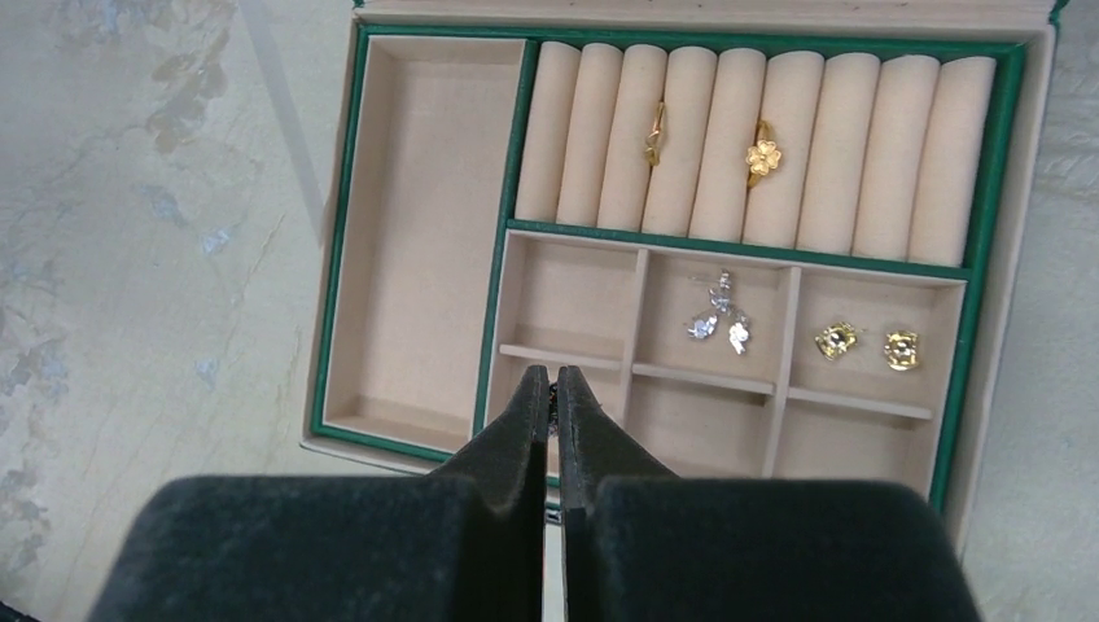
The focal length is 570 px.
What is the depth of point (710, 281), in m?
0.19
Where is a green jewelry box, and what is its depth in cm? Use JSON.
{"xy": [471, 294], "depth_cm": 21.5}
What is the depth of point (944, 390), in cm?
16.6
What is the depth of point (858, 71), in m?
0.17
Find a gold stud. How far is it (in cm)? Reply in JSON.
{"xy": [902, 342], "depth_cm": 17.9}
